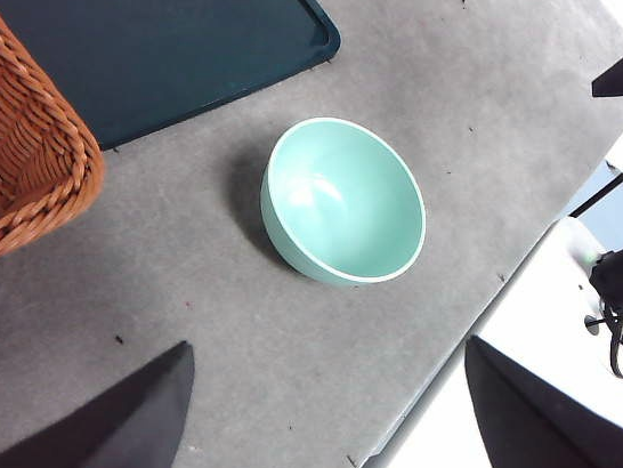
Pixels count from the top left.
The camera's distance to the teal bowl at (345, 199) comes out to 39.9 cm.
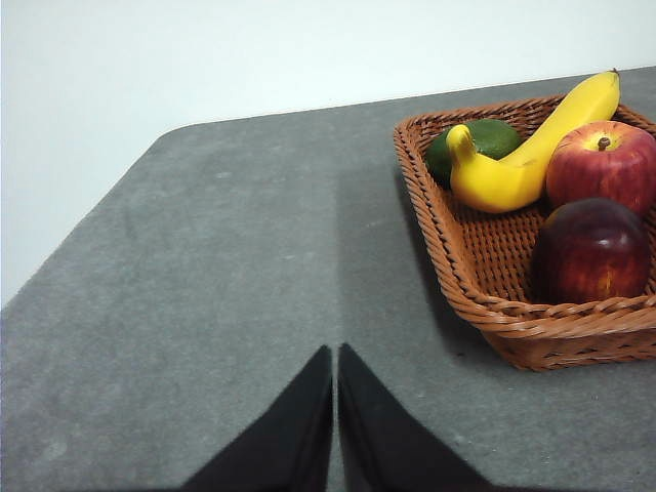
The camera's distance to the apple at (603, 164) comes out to 29.5 cm.
